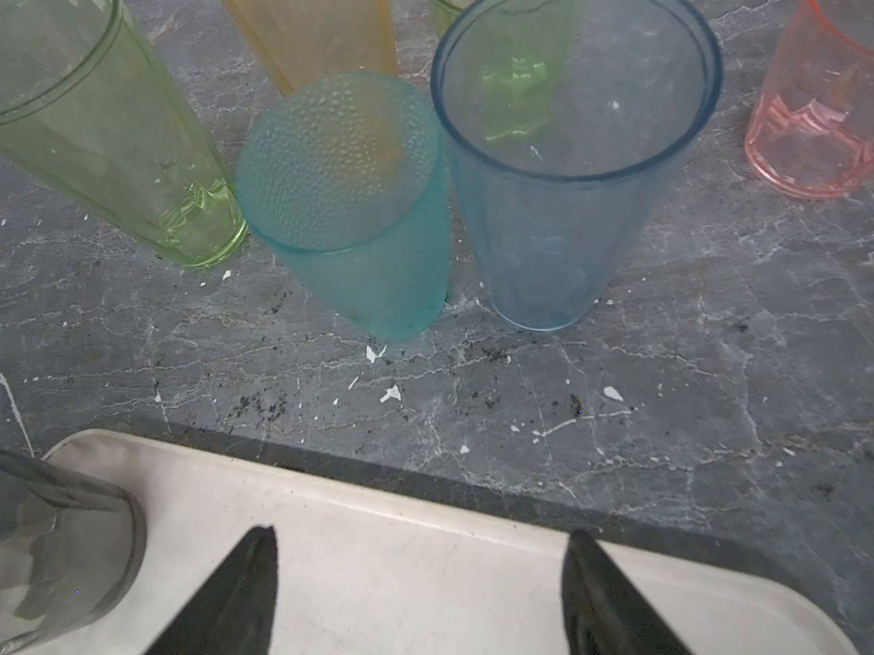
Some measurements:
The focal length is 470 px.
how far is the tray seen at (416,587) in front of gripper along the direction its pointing The tray seen at (416,587): 7cm.
